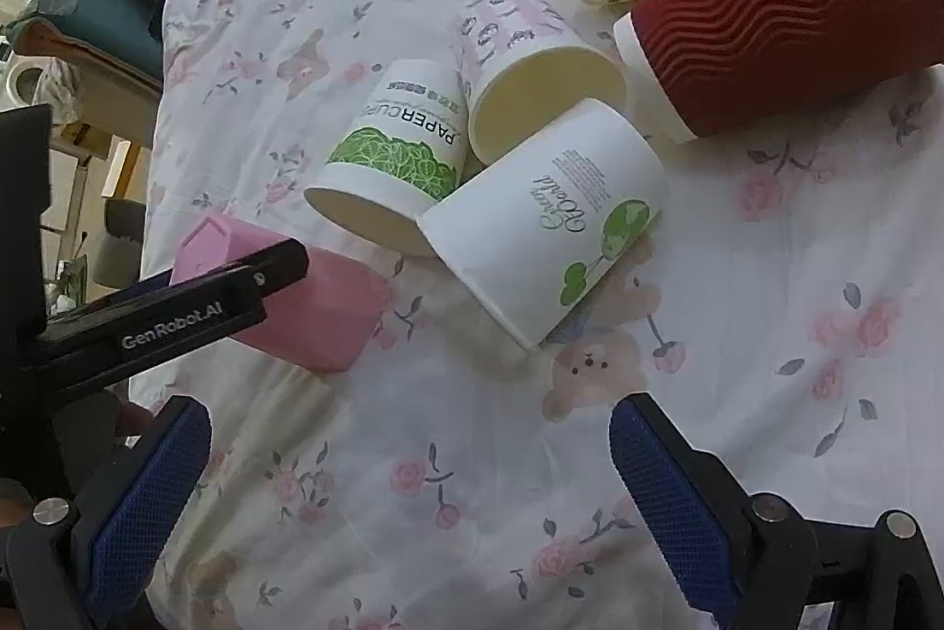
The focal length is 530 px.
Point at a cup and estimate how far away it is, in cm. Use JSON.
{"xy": [532, 232], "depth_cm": 16.8}
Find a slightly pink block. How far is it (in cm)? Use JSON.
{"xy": [319, 325], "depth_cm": 25.3}
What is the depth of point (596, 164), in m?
0.167
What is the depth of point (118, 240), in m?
1.406
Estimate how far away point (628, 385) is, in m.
0.184
